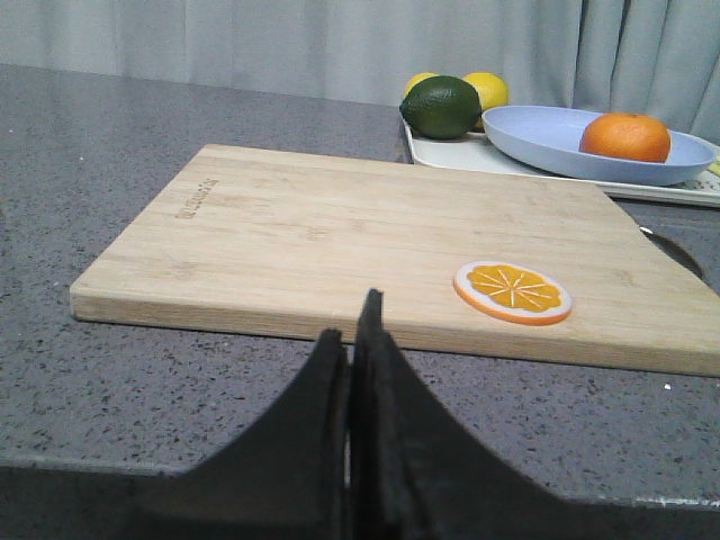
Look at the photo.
In camera coordinates, the tray near (450,154) has a depth of 56.3 centimeters.
In camera coordinates, point (639,78) has a depth of 74.9 centimeters.
In camera coordinates, point (188,44) has a depth of 73.2 centimeters.
